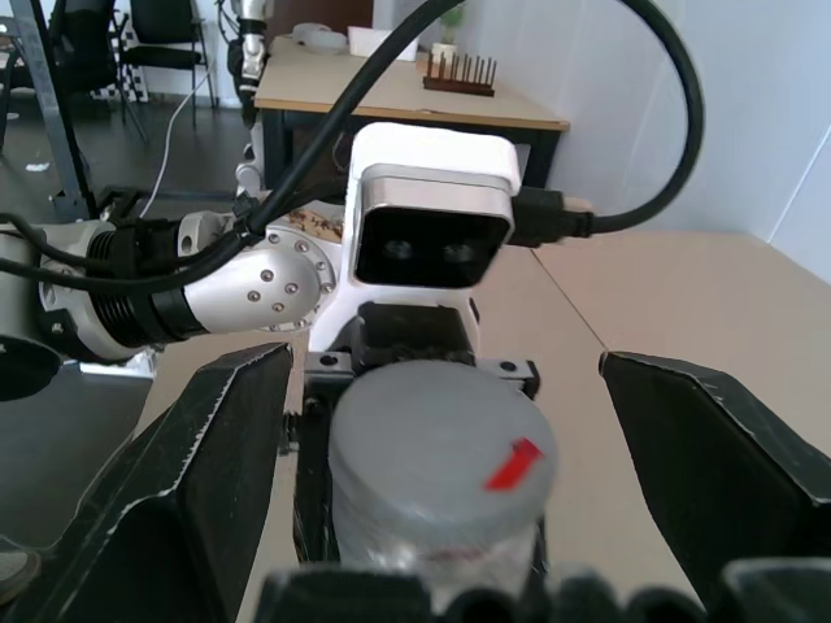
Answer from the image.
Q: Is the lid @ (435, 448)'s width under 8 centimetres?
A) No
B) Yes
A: B)
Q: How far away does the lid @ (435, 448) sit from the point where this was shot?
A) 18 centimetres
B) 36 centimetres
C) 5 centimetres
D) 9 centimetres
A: D)
